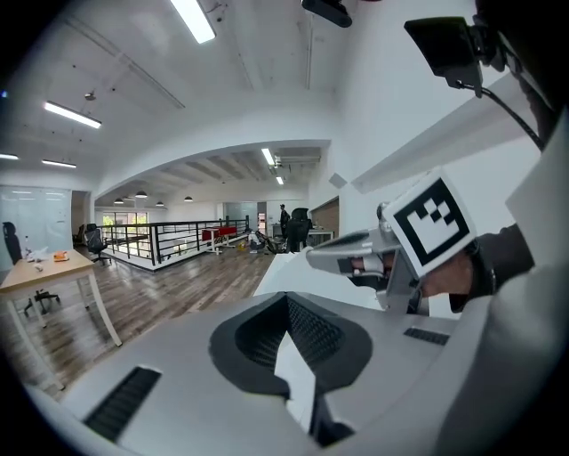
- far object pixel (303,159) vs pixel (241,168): Pixel (241,168)
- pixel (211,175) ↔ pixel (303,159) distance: 3.59 m
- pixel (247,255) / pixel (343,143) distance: 3.46 m
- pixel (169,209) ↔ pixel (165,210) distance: 0.20 m
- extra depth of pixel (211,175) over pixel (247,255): 0.98 m
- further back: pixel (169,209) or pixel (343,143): Pixel (169,209)
